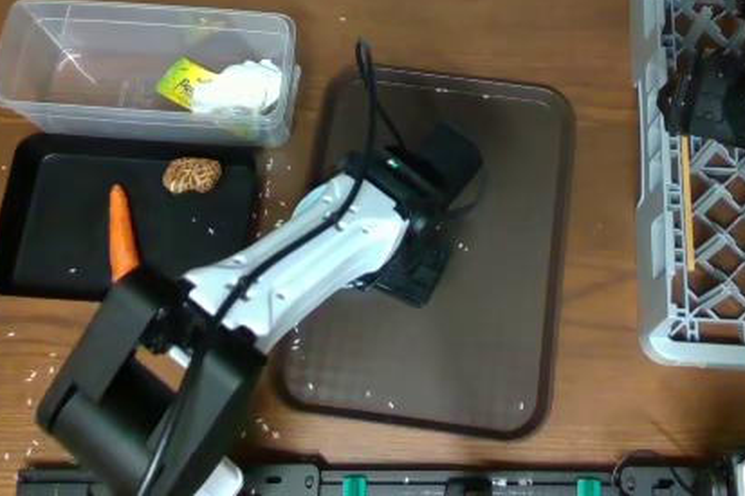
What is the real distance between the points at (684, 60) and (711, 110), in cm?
4.8
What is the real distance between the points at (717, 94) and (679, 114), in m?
0.04
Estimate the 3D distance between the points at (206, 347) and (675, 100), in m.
0.41
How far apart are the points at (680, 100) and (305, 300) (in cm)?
34.3
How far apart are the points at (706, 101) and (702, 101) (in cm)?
0.3
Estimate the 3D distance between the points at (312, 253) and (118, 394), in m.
0.14
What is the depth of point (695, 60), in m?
0.66
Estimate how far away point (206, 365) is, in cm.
43.2
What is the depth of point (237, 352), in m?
0.44
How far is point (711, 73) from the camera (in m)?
0.64
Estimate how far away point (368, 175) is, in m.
0.60
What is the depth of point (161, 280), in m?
0.46
